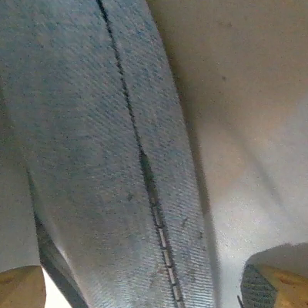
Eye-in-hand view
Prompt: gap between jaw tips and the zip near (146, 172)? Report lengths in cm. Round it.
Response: 3

